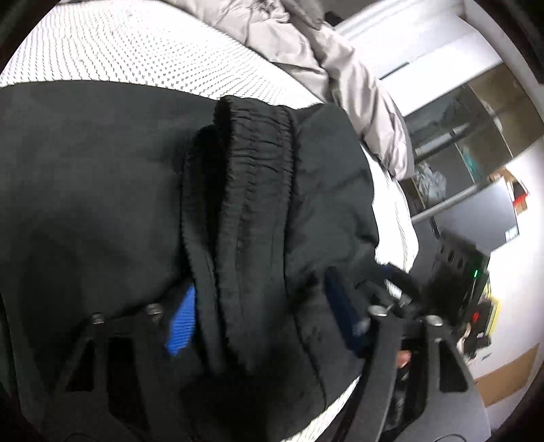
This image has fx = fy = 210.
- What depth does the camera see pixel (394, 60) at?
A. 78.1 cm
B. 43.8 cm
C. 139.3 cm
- C. 139.3 cm
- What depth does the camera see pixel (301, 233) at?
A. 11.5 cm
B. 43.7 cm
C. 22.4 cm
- A. 11.5 cm
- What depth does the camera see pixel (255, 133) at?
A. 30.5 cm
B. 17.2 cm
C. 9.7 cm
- C. 9.7 cm
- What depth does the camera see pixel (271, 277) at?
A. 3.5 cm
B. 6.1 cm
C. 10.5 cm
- C. 10.5 cm
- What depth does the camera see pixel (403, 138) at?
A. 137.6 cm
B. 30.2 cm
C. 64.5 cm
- C. 64.5 cm
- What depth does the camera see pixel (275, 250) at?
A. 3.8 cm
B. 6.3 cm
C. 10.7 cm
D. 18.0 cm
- C. 10.7 cm
